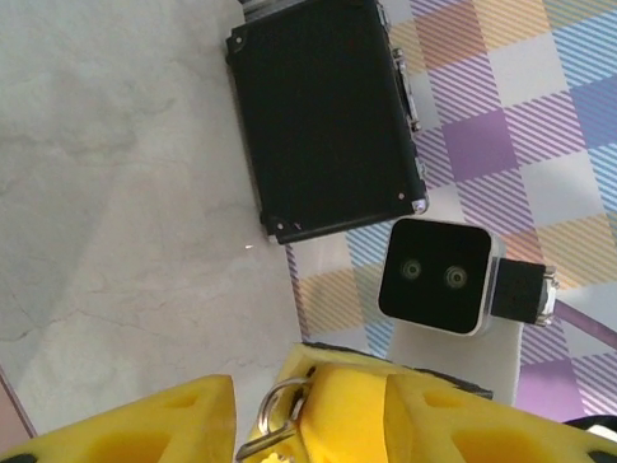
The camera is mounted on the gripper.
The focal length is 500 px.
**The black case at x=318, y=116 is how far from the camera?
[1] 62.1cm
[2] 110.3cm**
1

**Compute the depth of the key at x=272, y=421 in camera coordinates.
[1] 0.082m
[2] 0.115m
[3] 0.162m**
2

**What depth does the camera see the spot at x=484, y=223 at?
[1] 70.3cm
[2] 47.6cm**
1

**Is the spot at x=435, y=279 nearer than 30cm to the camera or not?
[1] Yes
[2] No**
1

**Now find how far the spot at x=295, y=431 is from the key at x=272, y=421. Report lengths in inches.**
0.3in

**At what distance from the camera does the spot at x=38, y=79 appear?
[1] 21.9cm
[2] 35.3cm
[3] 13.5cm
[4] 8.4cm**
2

